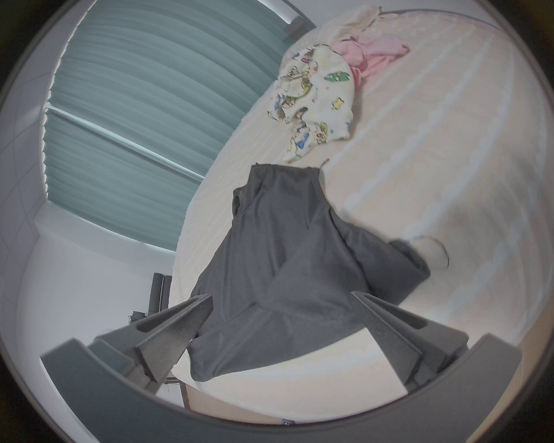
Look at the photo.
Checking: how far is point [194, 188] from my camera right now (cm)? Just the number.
165.8
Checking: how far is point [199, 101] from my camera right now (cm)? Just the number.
104.1
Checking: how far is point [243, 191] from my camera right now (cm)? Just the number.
37.4
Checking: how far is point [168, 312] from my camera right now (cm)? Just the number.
5.7
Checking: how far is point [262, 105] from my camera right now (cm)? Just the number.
74.4
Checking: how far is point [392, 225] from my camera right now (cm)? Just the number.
13.3
